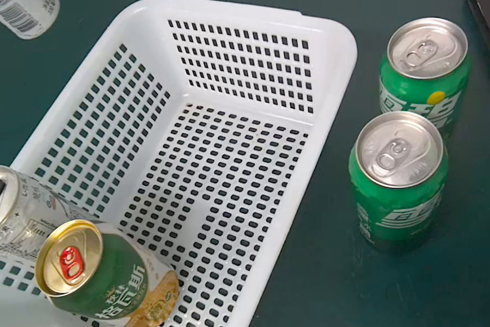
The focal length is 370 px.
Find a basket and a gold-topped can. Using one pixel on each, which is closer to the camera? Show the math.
Basket: at (180, 136), depth: about 44.9 cm
Gold-topped can: at (102, 278), depth: about 26.7 cm
Compare the depths: 26.7 < 44.9
Answer: gold-topped can
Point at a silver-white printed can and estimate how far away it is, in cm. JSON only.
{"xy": [9, 211], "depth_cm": 26.1}
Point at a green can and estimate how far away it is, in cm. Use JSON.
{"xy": [398, 160], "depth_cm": 25.1}
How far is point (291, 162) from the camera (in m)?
0.401
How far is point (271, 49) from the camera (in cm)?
36.7
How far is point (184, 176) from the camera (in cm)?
42.4
